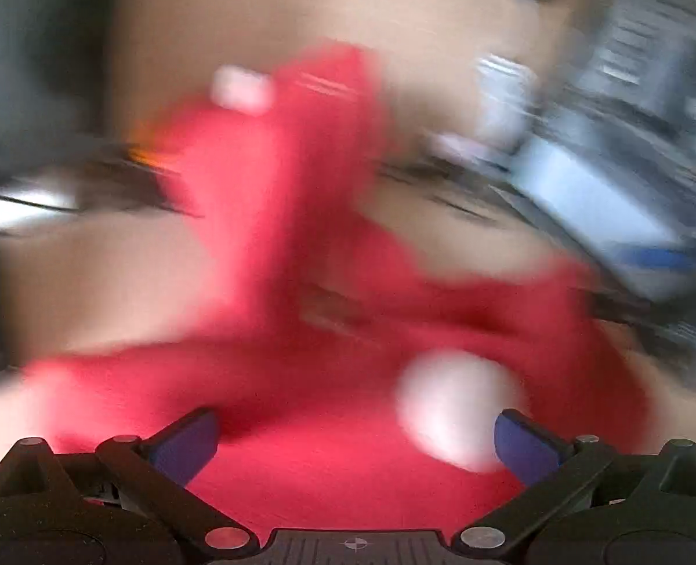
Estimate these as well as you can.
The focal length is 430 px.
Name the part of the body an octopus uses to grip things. its suckered arms
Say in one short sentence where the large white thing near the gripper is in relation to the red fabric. The large white thing is on the red fabric.
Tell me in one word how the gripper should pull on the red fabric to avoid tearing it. gently
Which is the more faraway one, the point at (323, 70) or the point at (611, 116)? Tell me briefly. The point at (611, 116), I'd say.
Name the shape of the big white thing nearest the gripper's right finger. round
